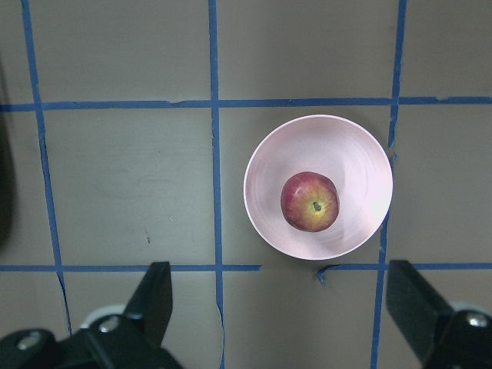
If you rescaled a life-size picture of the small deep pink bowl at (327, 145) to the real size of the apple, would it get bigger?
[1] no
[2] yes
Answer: 1
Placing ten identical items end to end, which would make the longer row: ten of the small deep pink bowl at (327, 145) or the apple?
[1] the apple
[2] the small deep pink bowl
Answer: 2
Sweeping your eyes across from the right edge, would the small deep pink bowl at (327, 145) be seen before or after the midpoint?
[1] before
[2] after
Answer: 1
